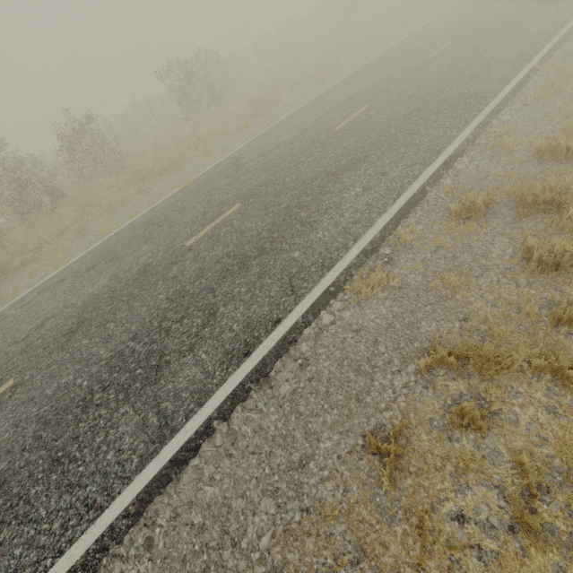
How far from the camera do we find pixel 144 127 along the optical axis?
18.0 m

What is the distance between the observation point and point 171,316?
5255 millimetres

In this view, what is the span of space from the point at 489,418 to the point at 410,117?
26.0ft

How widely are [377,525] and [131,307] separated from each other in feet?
17.6

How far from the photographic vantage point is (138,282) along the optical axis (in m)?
6.29

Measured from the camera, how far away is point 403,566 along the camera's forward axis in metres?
2.53

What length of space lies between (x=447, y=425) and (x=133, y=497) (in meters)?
3.74

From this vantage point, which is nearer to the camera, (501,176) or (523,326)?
(523,326)

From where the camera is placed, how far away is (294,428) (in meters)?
3.57

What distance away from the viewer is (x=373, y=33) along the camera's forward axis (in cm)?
1595

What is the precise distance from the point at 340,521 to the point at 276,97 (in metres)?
15.4

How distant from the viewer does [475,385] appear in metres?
3.31

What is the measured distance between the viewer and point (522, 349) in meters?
2.91

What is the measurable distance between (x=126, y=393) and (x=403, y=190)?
6269 mm

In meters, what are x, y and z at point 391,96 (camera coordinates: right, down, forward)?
(3.43, -6.22, 9.38)

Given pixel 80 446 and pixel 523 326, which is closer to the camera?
pixel 523 326

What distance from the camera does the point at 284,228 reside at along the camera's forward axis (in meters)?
6.13

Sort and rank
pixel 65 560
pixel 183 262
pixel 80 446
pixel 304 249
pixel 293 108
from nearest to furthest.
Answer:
1. pixel 65 560
2. pixel 80 446
3. pixel 304 249
4. pixel 183 262
5. pixel 293 108

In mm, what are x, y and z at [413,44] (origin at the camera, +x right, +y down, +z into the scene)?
(5778, -10992, 13012)

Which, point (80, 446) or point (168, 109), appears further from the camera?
point (168, 109)

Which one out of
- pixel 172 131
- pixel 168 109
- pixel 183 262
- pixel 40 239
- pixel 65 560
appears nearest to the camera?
pixel 65 560

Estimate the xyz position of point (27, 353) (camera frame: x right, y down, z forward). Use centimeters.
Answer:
(-520, 135, 575)
